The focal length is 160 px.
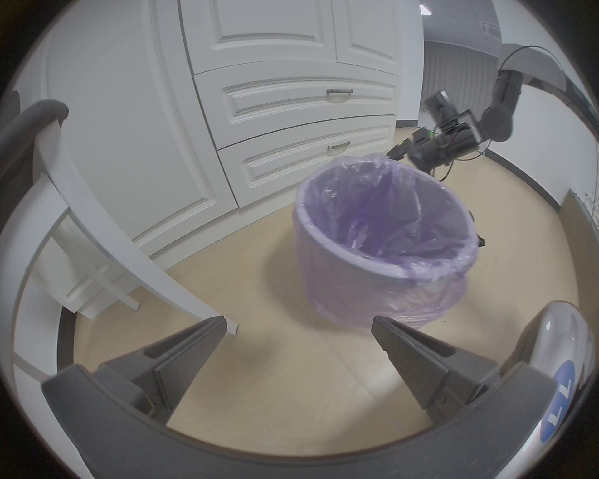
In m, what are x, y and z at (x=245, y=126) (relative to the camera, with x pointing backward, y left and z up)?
(-0.333, 0.132, 0.278)

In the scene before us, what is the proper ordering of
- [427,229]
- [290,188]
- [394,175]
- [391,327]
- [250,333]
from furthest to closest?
[290,188] → [250,333] → [394,175] → [427,229] → [391,327]

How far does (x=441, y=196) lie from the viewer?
0.18m

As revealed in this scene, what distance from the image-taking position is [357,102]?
1.444ft

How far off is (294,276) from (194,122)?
428 millimetres

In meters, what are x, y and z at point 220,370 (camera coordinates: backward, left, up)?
(-0.255, 0.163, -0.267)

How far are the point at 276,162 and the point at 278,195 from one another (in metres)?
0.12

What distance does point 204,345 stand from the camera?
66mm

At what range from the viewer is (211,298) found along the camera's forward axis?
36.9 centimetres

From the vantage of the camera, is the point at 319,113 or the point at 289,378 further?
the point at 319,113

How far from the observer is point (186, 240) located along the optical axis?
431 millimetres

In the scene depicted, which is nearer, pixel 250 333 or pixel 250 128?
pixel 250 333

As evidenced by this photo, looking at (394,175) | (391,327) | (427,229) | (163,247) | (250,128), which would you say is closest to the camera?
(391,327)

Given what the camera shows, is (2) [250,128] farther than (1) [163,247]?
No

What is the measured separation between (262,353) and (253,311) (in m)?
0.10

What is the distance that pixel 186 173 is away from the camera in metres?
0.32

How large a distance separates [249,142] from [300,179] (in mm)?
214

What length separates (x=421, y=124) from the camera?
1593 millimetres

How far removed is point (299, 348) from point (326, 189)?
29.7cm

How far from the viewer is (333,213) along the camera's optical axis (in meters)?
0.28

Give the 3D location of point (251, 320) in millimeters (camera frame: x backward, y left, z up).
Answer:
(-327, 106, -178)

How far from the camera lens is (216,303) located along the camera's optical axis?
0.36 meters

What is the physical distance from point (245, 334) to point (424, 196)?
421mm
